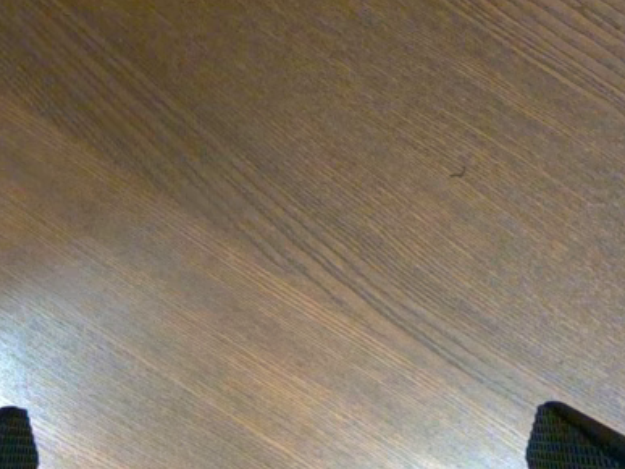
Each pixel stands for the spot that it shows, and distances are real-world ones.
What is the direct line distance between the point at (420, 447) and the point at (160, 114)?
roughly 25.9 cm
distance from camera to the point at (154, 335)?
roughly 33.0 cm
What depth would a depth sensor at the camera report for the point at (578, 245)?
roughly 30.5 cm
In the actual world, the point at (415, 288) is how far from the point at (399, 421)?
roughly 8.5 cm
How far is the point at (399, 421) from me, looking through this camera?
roughly 32.7 cm
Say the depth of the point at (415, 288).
roughly 31.5 cm
